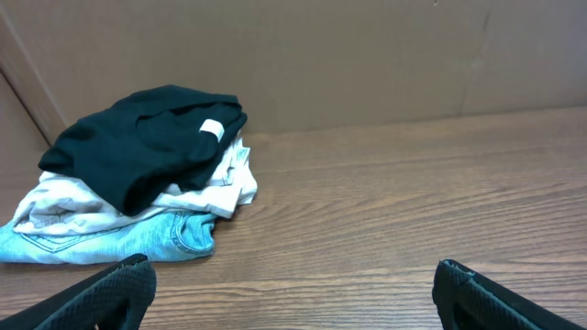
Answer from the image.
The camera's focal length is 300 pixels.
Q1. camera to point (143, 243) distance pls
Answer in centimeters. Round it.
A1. Point (143, 243) sits about 31 centimeters away.

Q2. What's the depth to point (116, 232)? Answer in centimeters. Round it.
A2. Roughly 33 centimeters.

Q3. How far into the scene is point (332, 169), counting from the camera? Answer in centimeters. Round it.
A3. 48 centimeters or so.

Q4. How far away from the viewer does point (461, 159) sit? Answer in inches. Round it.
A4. It's 19 inches away.

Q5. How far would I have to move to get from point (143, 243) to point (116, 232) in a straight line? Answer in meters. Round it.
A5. I get 0.04 meters.

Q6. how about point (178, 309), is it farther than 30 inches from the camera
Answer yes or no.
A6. no

